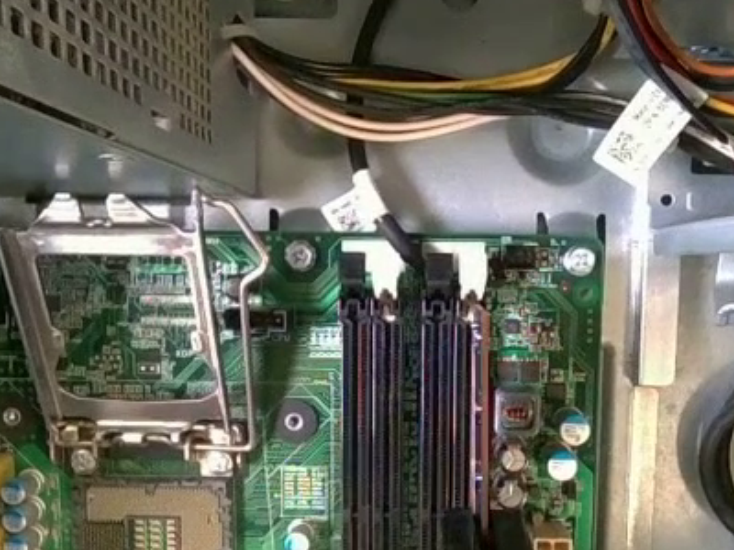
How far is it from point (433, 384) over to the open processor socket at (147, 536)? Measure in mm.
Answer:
89 millimetres
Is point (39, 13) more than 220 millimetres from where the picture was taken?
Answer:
no
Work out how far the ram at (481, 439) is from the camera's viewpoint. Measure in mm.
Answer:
178 millimetres
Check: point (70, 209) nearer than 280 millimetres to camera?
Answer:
yes
